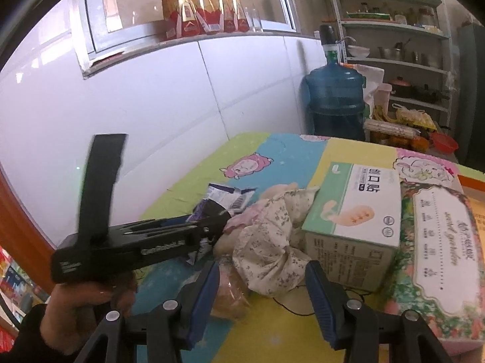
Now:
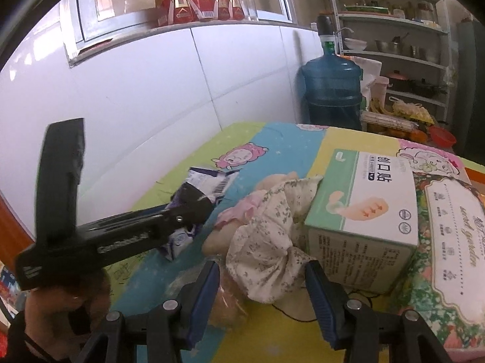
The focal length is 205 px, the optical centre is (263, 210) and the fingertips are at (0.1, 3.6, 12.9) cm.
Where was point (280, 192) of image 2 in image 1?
[280, 199]
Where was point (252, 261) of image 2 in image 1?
[254, 256]
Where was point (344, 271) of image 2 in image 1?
[338, 270]
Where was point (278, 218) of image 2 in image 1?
[277, 221]
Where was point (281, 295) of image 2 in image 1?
[278, 289]
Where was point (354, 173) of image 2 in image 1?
[347, 184]
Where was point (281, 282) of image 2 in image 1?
[277, 277]
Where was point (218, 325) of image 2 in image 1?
[226, 316]
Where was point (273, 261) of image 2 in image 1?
[272, 258]
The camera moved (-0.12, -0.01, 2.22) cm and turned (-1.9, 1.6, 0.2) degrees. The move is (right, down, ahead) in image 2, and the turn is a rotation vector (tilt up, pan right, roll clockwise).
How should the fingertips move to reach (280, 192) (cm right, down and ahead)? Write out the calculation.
In image 1: (280, 199)
Lens distortion: small
Corrected for the turn = (280, 199) rotated by (1.9, -1.6, -0.2) degrees = (274, 192)
Shift in x = 274 - 280 = -6 px, too small to triangulate
Depth by eye: about 11.9 cm
Right of the camera = (x - centre x) * depth / focal length = (280 - 263) * 11.9 / 205 = 1.0 cm
Down from the camera = (y - centre y) * depth / focal length = (192 - 210) * 11.9 / 205 = -1.0 cm
From the fingertips = (right, down, depth) - fingertips = (1.0, -1.0, 11.9) - (0.1, 3.6, 12.9) = (0.9, -4.6, -1.0) cm
Between the fingers? no
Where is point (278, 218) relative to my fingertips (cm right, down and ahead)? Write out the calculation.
In image 1: (277, 221)
Lens distortion: small
Corrected for the turn = (277, 221) rotated by (1.9, -1.6, -0.2) degrees = (271, 214)
Shift in x = 271 - 278 = -7 px, too small to triangulate
Depth by eye: about 11.6 cm
Right of the camera = (x - centre x) * depth / focal length = (278 - 263) * 11.6 / 205 = 0.8 cm
Down from the camera = (y - centre y) * depth / focal length = (218 - 210) * 11.6 / 205 = 0.5 cm
From the fingertips = (right, down, depth) - fingertips = (0.8, 0.5, 11.6) - (0.1, 3.6, 12.9) = (0.7, -3.1, -1.3) cm
Between the fingers? no
